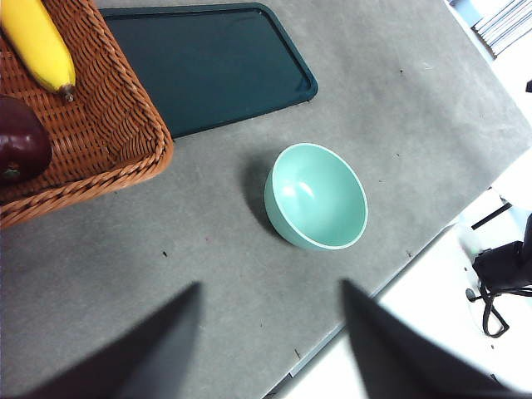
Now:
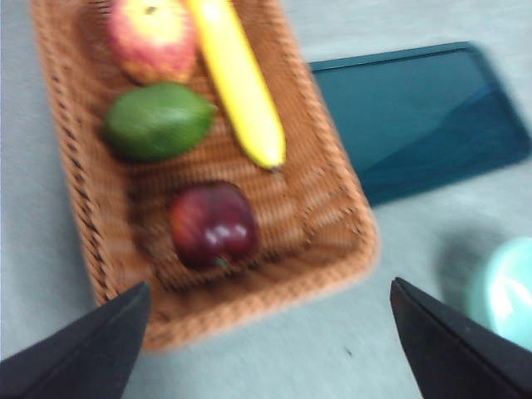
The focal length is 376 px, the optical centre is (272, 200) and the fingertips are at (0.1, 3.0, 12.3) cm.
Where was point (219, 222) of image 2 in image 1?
[0, 130]
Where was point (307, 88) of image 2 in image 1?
[93, 17]
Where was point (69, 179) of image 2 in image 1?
out of view
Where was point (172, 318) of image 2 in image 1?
out of view
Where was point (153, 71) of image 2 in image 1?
out of view
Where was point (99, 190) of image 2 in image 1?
out of view
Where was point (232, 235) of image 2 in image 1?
[16, 142]
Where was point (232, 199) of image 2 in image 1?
[17, 110]
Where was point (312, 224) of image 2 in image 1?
[114, 143]
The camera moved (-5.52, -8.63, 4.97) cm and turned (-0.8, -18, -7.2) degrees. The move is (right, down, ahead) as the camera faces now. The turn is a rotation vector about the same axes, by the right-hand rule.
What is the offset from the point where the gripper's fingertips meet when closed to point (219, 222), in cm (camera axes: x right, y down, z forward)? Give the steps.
In image 1: (0, 130)
Lens distortion: small
Corrected for the turn = (0, 130) rotated by (0.8, 18, 7.2) degrees = (159, 113)
Disparity in y = 113 − 222 = -109 px
Pixels from centre = 113 − 200 = -87 px
Depth = (focal length × move down − pixels from centre × move ahead) / disparity = (376 × (-8.63) − (-87) × 4.97) / (-109) = (-3244.88 − (-432.39)) / (-109) = -2812.49 / (-109) = 25.8 cm
Right of the camera = (x − centre x) × depth / focal length = (219 − 272) × 25.8 / 376 = -3.6 cm
Down from the camera = (y − centre y) × depth / focal length = (222 − 200) × 25.8 / 376 = 1.5 cm
Offset = (right, down, depth) − fingertips = (-3.6, 1.5, 25.8) − (0.1, 3.0, 12.3) = (-3.7, -1.5, 13.5) cm
Between the fingers? no
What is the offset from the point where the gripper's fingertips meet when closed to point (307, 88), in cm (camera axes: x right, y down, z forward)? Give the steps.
In image 1: (93, 17)
Lens distortion: small
Corrected for the turn = (93, 17) rotated by (0.8, 18, 7.2) degrees = (244, 13)
Disparity in y = 13 − 88 = -75 px
Pixels from centre = 13 − 200 = -187 px
Depth = (focal length × move down − pixels from centre × move ahead) / disparity = (376 × (-8.63) − (-187) × 4.97) / (-75) = (-3244.88 − (-929.39)) / (-75) = -2315.49 / (-75) = 30.9 cm
Right of the camera = (x − centre x) × depth / focal length = (307 − 272) × 30.9 / 376 = 2.9 cm
Down from the camera = (y − centre y) × depth / focal length = (88 − 200) × 30.9 / 376 = -9.2 cm
Offset = (right, down, depth) − fingertips = (2.9, -9.2, 30.9) − (0.1, 3.0, 12.3) = (2.8, -12.2, 18.6) cm
Between the fingers? no
